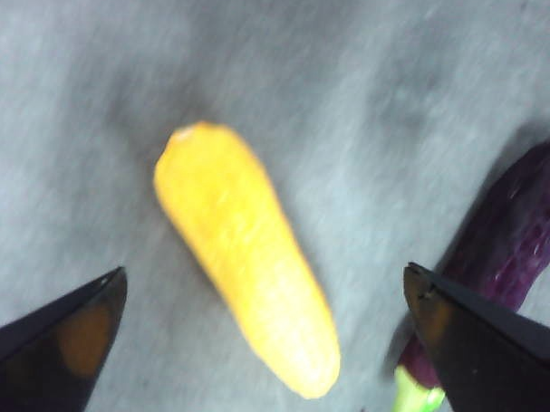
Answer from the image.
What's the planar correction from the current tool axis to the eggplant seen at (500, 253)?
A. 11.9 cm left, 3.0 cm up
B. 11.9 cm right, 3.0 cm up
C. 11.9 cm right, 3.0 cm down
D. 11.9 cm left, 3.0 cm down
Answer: C
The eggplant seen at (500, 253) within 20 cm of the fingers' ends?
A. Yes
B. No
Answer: A
